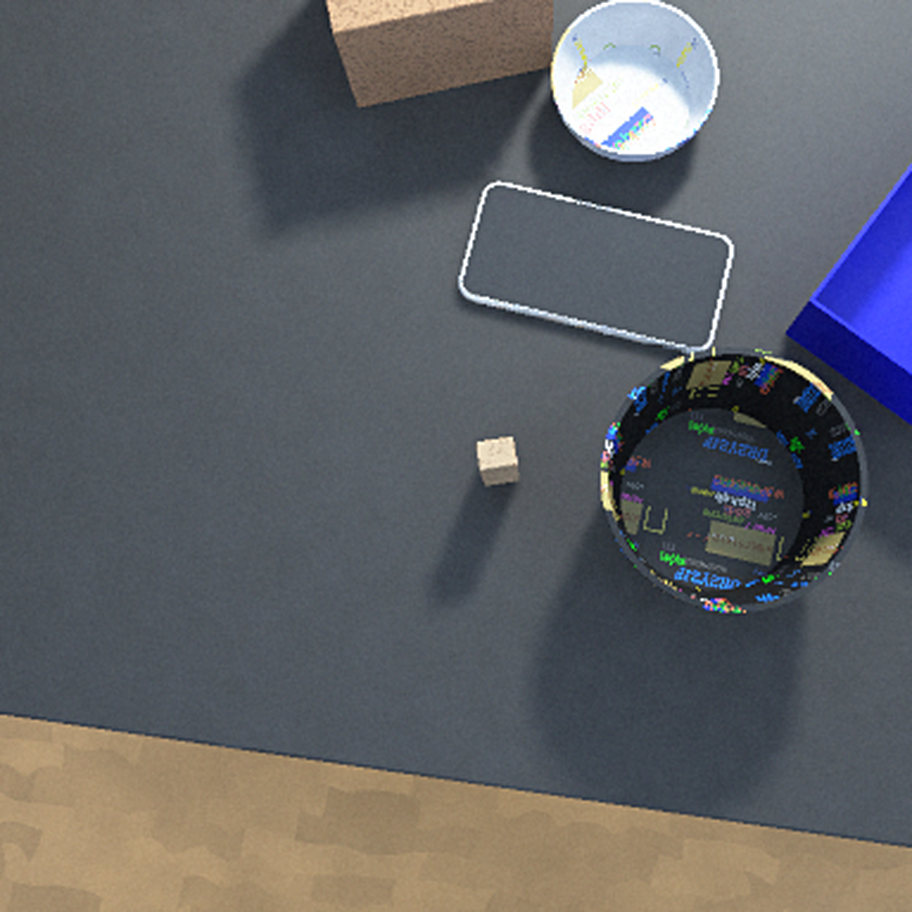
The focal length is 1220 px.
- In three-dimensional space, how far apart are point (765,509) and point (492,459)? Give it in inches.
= 6.4
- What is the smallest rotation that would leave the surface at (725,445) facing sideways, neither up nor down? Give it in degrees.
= 90
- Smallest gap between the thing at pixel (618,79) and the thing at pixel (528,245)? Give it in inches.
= 1.1
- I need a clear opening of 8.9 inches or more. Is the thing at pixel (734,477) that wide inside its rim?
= No
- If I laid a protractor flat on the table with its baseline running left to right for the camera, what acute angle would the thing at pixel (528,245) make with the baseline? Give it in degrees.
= 15
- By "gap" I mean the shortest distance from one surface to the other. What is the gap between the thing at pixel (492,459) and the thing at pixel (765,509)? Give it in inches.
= 1.7
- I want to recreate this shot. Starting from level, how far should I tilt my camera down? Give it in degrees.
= 80
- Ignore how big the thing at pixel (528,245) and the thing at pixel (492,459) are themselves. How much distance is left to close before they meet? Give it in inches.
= 3.2
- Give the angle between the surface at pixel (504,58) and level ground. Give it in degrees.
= 90
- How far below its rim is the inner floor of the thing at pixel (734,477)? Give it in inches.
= 3.2
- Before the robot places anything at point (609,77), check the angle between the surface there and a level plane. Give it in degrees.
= 0
